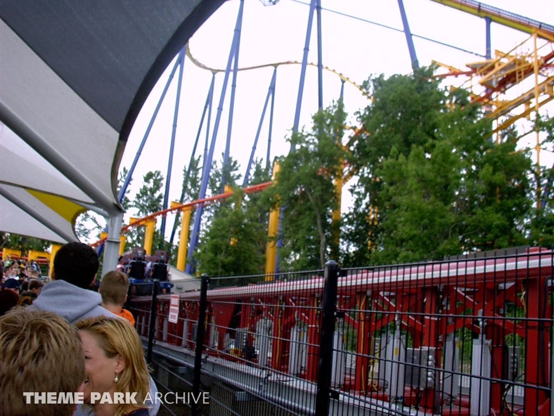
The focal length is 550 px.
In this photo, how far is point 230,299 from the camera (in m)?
3.84

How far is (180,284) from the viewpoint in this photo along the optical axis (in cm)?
1358

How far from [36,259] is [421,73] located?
79.2 feet

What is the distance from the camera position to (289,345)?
294 centimetres

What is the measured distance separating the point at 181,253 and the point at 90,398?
98.5 feet

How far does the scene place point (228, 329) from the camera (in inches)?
144

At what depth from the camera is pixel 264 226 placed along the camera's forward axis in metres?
30.6

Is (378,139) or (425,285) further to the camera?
(378,139)

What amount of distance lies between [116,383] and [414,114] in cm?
2396

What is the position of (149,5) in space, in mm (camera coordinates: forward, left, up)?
(3289, 765, 1217)

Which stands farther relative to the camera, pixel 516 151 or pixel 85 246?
pixel 516 151

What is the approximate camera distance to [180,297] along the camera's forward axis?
5.65m

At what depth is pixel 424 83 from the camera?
80.0 feet

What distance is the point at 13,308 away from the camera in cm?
156

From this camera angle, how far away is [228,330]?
3670mm

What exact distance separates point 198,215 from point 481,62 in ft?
50.8

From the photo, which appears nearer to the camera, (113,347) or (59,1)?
(113,347)

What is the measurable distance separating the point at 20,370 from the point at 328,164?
78.6 feet

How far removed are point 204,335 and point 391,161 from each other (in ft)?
51.9

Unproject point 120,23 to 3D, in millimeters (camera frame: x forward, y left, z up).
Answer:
(3500, 1001, 1181)

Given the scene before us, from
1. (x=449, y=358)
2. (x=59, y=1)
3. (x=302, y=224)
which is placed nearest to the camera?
(x=59, y=1)

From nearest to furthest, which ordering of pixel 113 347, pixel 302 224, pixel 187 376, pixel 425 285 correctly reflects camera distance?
pixel 113 347 → pixel 425 285 → pixel 187 376 → pixel 302 224

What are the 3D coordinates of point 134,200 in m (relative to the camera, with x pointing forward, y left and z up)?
(48.69, 12.67, 0.65)
